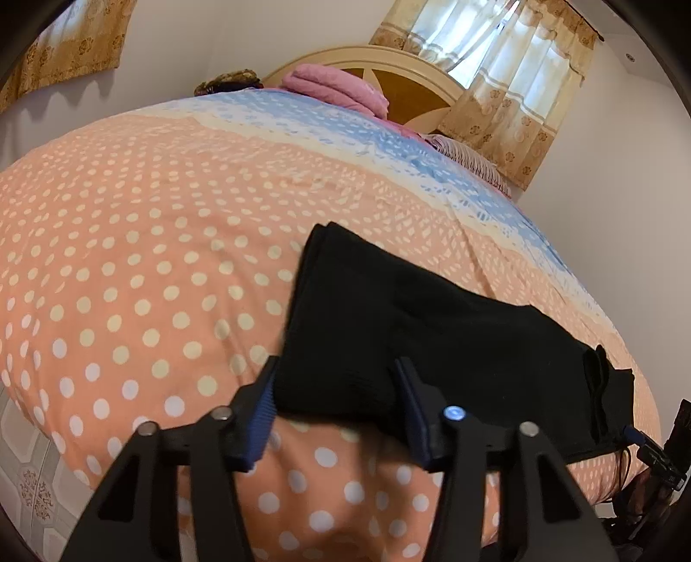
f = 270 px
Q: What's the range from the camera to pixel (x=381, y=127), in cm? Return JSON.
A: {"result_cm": 94.0}
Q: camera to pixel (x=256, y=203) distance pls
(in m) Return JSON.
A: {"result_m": 0.211}
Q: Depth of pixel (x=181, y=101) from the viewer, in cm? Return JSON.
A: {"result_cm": 42.0}
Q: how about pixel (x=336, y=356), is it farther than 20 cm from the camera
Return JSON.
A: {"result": false}
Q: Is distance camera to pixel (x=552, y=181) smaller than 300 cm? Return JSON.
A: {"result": true}
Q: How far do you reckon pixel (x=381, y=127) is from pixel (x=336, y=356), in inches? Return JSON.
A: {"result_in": 44.0}
